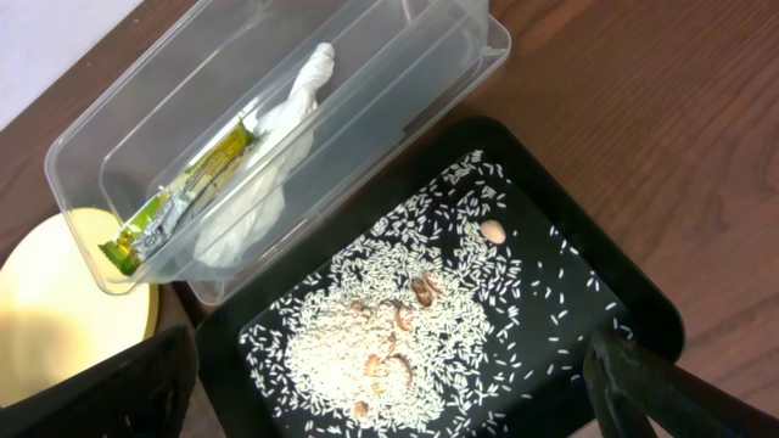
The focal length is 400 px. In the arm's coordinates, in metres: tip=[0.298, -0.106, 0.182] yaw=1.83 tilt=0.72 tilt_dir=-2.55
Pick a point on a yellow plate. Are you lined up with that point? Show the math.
Yellow plate: at (68, 324)
Going straight down, the gripper lands at: (460, 332)
Offset right in the image ≈ -0.352 m
Offset up in the image ≈ -0.001 m
Image right, in the arm's axes = (cos(yaw), sin(yaw)) = (cos(1.83), sin(1.83)) = (-0.256, 0.967)
Image up, in the arm's axes = (-sin(yaw), cos(yaw)) = (-0.967, -0.256)
Move = offset right × image right + offset up × image up = -0.352 × (-0.256, 0.967) + (-0.001) × (-0.967, -0.256) = (0.091, -0.340) m
Target = tip + move = (0.298, -0.106) + (0.091, -0.340) = (0.389, -0.446) m
Distance to move = √(0.091² + (-0.340)²) = 0.352 m
Lined up (within 0.02 m)? 0.352 ≥ 0.02, so no
